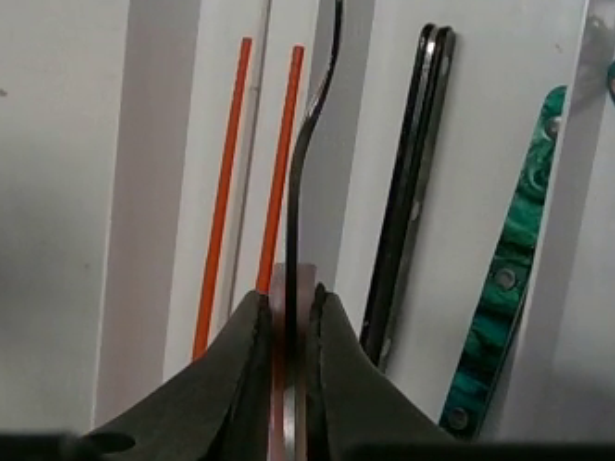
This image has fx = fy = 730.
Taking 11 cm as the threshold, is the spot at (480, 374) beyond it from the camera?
yes
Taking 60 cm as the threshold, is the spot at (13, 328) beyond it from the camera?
no
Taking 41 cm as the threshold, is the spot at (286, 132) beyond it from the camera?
no
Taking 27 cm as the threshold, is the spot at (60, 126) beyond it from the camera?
yes
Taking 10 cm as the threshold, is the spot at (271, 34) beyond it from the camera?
yes
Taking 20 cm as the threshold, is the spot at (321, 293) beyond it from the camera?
no
